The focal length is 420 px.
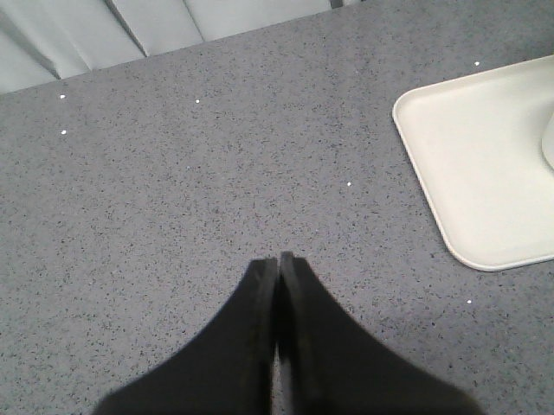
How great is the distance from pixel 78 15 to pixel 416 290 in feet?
1.772

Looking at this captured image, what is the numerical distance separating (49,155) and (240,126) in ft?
0.847

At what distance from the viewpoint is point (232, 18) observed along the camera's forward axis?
61.0 centimetres

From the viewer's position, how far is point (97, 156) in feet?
1.773

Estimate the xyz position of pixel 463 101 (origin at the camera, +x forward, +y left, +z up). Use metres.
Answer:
(0.467, -0.203, 0.095)

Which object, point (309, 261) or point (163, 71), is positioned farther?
point (163, 71)

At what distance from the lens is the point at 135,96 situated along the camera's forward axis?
0.592 meters

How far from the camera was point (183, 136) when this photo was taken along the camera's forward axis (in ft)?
1.742

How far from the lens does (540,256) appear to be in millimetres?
356

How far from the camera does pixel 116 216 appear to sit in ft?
1.579

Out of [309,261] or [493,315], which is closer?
[493,315]

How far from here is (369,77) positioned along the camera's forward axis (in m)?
0.522

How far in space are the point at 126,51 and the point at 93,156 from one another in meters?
0.181

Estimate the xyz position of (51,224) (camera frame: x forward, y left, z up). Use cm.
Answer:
(49.4, 26.1, -4.2)

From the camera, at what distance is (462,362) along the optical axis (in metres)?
0.330

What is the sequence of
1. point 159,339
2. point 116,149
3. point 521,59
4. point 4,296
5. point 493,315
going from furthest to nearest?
point 116,149 > point 521,59 > point 4,296 > point 159,339 > point 493,315

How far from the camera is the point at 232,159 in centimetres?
49.4

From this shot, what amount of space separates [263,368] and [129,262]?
397 mm

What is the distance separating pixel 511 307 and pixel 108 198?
1.389ft

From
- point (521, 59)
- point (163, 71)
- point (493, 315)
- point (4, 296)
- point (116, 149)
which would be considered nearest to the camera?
point (493, 315)

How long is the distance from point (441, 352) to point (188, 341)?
21.6 centimetres

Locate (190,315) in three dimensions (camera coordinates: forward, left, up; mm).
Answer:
(398, 81, -119)
